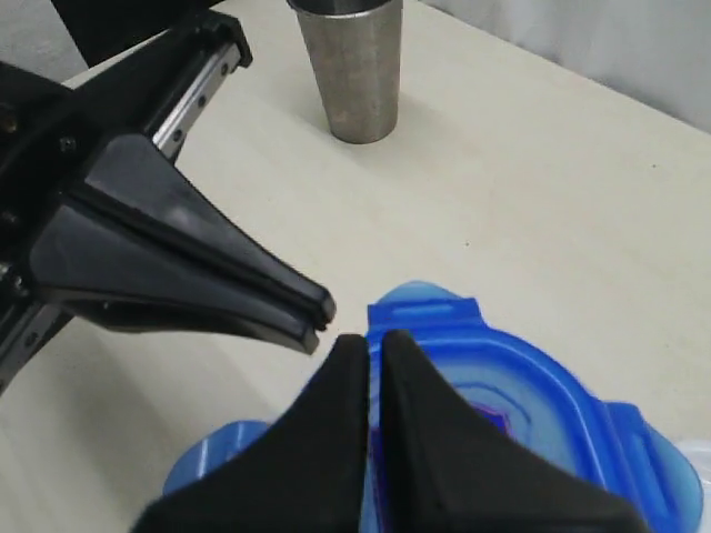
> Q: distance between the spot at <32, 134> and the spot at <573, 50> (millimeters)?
482 millimeters
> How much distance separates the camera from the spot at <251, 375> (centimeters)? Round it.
35 centimeters
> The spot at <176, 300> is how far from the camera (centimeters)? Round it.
15 centimeters
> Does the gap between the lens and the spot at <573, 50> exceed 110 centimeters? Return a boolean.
false
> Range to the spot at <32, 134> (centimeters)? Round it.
15 centimeters
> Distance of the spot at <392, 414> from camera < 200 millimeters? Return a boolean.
true
